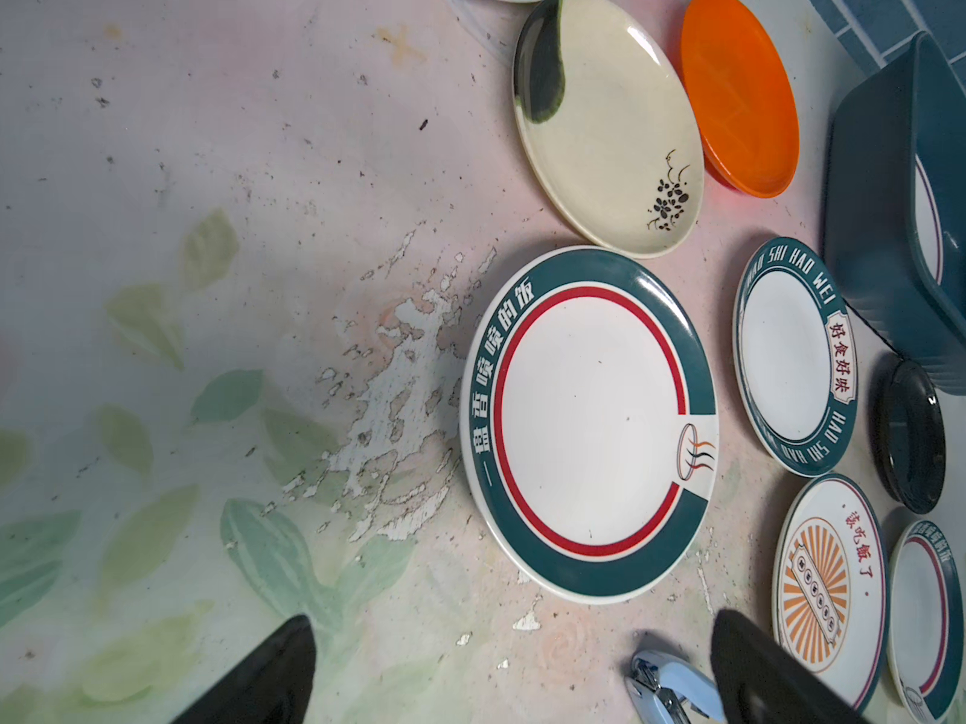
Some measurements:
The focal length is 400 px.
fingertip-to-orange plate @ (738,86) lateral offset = Right by 193 millimetres
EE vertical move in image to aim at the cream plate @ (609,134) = Up
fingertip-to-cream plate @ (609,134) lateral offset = Right by 68 millimetres
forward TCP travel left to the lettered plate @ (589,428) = 144 millimetres
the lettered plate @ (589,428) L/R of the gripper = Right
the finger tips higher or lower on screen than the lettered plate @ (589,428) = Lower
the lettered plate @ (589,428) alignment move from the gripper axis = Right by 48 millimetres, then down by 36 millimetres
